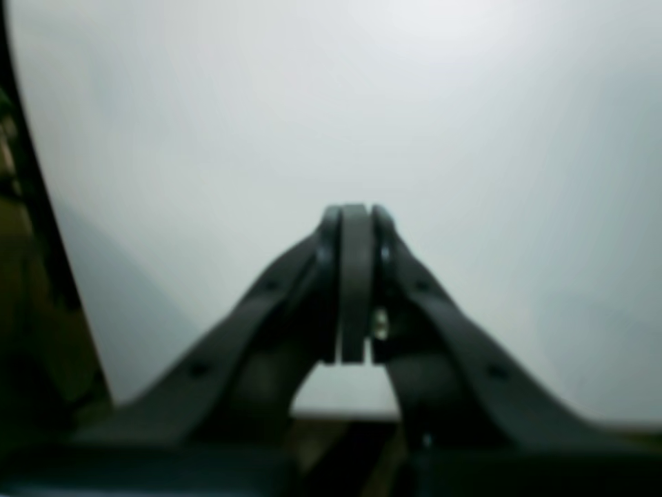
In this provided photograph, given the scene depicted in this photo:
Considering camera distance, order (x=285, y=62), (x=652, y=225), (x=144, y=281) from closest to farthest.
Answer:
(x=652, y=225), (x=285, y=62), (x=144, y=281)

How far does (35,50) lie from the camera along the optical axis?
0.315m

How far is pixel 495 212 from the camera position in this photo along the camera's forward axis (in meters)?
0.168

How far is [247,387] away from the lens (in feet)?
0.217

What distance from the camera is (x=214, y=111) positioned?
0.237m

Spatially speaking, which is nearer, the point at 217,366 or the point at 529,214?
the point at 217,366

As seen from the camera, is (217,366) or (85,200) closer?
(217,366)

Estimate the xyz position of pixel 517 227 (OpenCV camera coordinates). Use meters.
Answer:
(0.084, -0.009, 0.164)

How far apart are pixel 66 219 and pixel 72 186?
0.097 ft

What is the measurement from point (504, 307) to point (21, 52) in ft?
1.378

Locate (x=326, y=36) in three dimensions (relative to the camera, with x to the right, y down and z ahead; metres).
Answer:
(-0.002, -0.110, 0.196)

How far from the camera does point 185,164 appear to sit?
0.255 metres

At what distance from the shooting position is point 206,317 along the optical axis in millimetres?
268

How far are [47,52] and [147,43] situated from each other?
0.388 ft

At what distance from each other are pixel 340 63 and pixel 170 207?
0.501 feet

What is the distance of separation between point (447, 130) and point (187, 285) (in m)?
0.202

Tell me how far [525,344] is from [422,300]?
4.62 inches

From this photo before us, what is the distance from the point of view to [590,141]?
14.7cm

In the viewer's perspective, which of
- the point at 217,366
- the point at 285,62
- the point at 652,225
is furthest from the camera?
the point at 285,62

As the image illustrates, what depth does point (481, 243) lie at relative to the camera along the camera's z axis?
17.3 centimetres

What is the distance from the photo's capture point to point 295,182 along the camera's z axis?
0.712 feet

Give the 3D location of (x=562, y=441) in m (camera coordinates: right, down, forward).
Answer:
(0.031, 0.026, 0.049)

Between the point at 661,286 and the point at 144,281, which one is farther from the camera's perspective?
the point at 144,281
